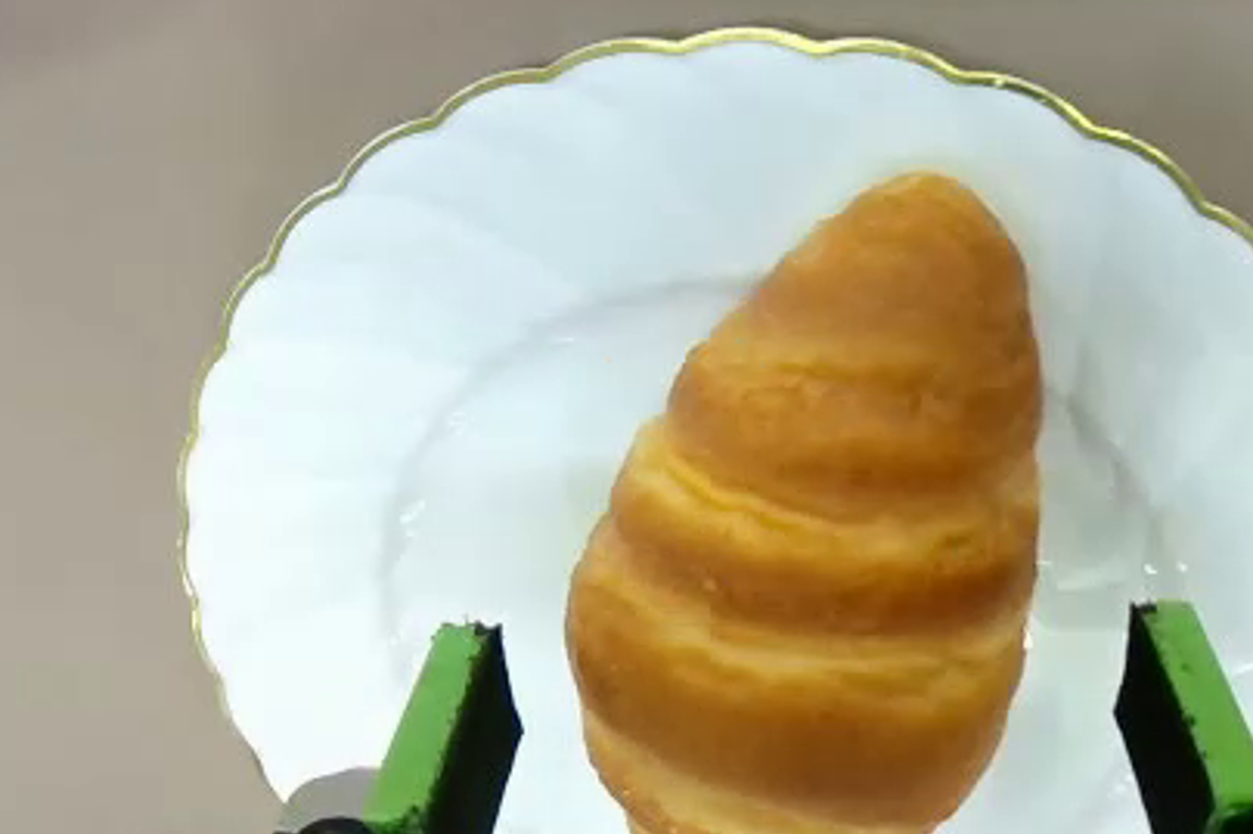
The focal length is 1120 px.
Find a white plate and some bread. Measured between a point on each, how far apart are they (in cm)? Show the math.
White plate: at (454, 342), depth ≈ 17.5 cm
Bread: at (804, 578), depth ≈ 14.2 cm
Gap across the image ≈ 6.3 cm
Depth gap = 17.5 - 14.2 = 3.3 cm
Distance = √(gap across the image² + depth gap²) = √(6.3² + 3.3²) = 7.1 cm
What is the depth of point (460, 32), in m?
0.168
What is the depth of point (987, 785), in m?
0.197
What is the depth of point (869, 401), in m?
0.139
